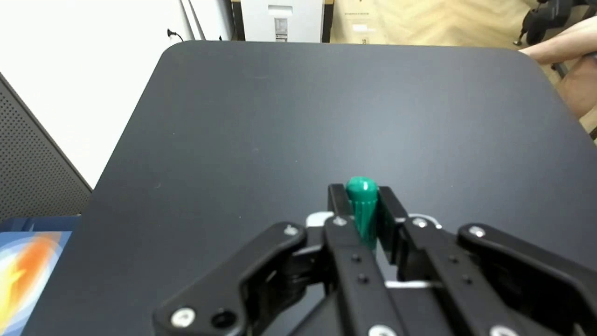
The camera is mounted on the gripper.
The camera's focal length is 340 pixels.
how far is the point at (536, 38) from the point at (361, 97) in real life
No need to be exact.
2369 mm
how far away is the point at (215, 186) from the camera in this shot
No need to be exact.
443 mm
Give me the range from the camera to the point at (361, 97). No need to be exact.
562 mm
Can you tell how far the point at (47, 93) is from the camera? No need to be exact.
863 mm
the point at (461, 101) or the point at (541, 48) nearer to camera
the point at (461, 101)
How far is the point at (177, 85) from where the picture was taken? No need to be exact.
572 mm
